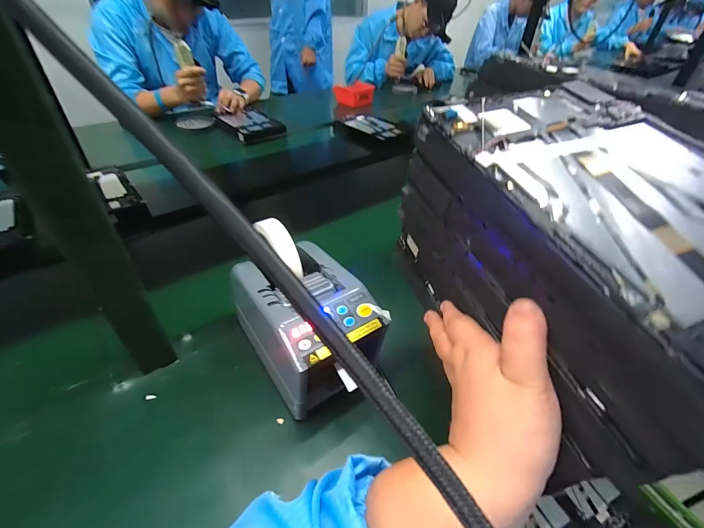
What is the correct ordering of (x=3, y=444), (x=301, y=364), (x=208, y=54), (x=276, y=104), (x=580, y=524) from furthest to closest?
(x=276, y=104), (x=208, y=54), (x=580, y=524), (x=3, y=444), (x=301, y=364)

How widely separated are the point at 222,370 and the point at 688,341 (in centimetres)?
42.9

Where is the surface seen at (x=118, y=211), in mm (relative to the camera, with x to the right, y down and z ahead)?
(-468, -106, 669)

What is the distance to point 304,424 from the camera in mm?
380

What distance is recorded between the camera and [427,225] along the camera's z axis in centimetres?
27.3

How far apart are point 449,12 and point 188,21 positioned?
3.616 ft

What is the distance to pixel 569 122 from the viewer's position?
228mm

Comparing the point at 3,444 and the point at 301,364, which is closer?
the point at 301,364

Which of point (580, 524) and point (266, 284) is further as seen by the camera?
point (580, 524)

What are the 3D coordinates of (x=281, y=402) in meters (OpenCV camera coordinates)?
(-0.083, 0.162, 0.392)

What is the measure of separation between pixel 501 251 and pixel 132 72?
142.6cm

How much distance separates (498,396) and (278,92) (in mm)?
2298

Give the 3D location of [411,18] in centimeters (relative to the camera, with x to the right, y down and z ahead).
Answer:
(27.0, -112.1, 152.5)

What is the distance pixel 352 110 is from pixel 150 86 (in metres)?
0.749

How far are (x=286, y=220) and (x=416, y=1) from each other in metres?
1.126

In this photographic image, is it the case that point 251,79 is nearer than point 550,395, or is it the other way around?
point 550,395

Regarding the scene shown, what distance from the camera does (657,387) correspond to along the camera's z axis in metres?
0.130

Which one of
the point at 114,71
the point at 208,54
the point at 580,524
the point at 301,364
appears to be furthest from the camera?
the point at 208,54

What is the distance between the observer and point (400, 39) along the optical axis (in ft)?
4.780

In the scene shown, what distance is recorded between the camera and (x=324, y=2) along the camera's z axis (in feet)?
5.733

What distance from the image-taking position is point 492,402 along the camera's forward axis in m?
0.175

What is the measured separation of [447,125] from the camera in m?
0.229

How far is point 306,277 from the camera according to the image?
1.265ft
